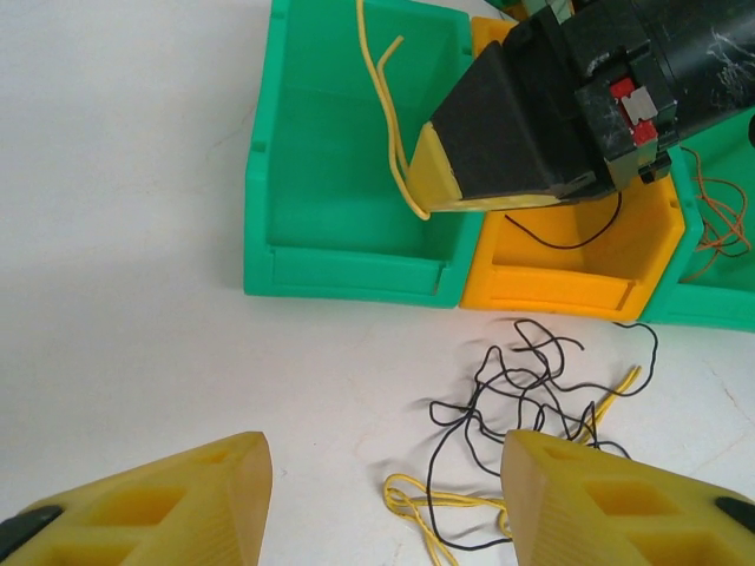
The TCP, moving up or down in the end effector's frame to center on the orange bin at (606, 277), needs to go 0.05 m down.
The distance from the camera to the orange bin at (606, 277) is 0.28 m.
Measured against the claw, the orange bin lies right.
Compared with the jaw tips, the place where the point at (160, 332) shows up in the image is higher.
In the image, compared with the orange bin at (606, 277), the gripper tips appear lower.
